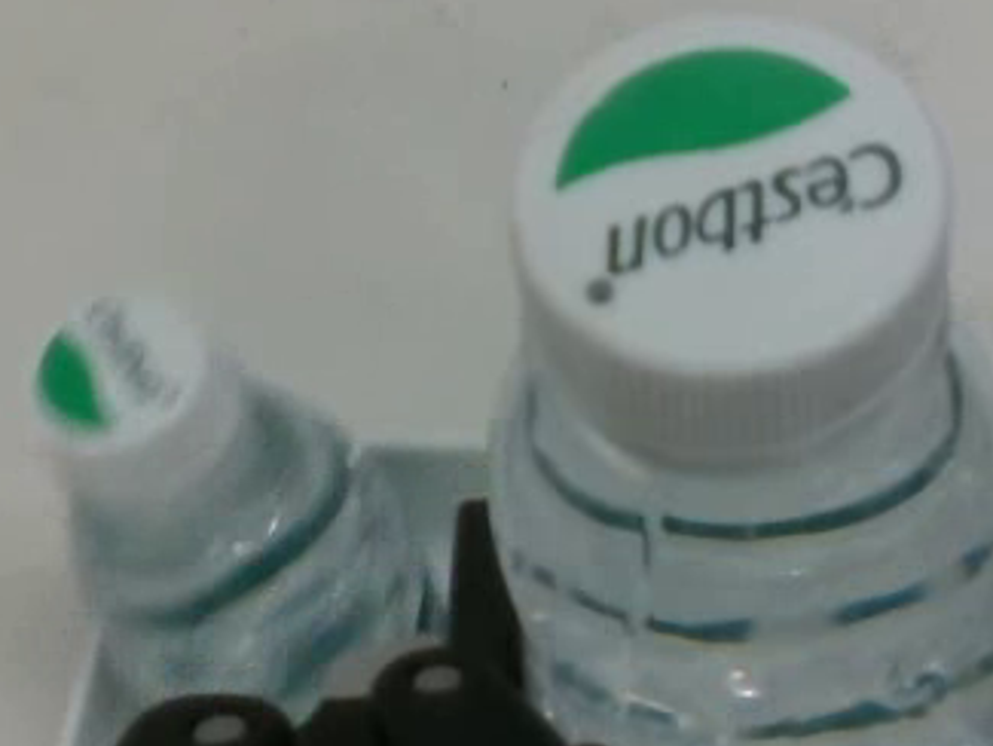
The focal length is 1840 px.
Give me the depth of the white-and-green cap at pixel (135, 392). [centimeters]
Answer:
approx. 28.8 centimeters
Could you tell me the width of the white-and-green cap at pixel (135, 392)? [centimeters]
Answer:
approx. 2.9 centimeters
